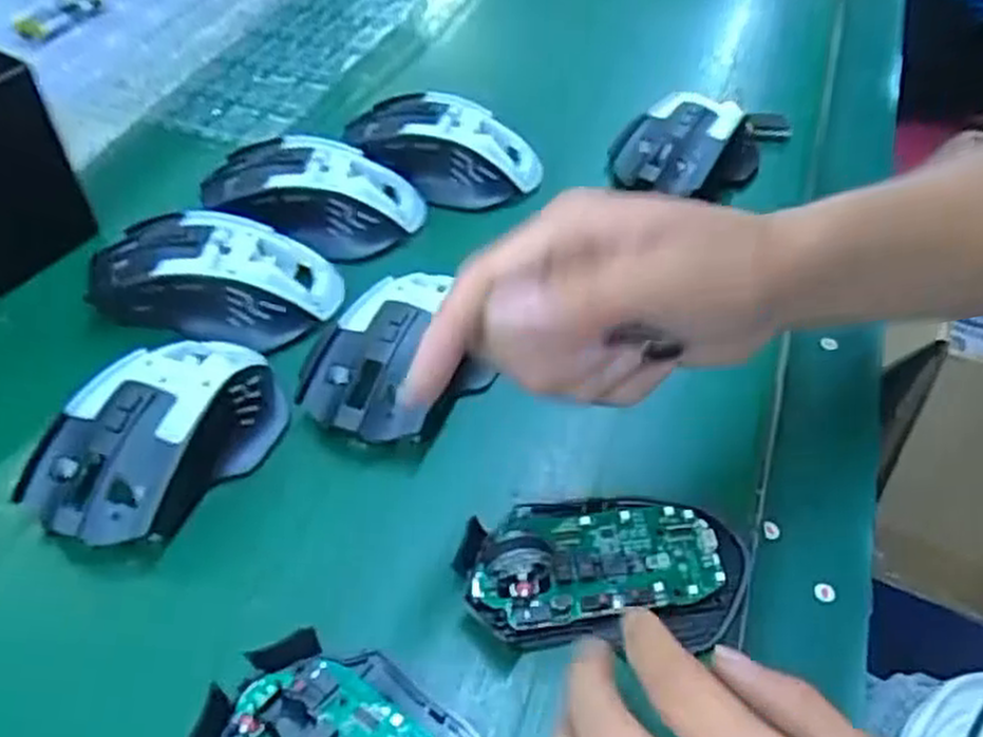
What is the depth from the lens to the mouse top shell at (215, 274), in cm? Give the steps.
Edge pixels: (92, 256), (342, 307)
Real size across the line of sight ≈ 12.3 cm
Size in the image = sqrt((342 - 92)^2 + (307 - 256)^2) = 255 px
Focal length ≈ 840 px
Depth = focal length * real size / size in the image = 840 * 12.3 / 255 = 40.5 cm
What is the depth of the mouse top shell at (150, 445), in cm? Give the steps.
Edge pixels: (44, 531), (260, 354)
Real size across the line of sight ≈ 11.5 cm
Size in the image = sqrt((260 - 44)^2 + (531 - 354)^2) = 279 px
Depth = focal length * real size / size in the image = 840 * 11.5 / 279 = 34.6 cm
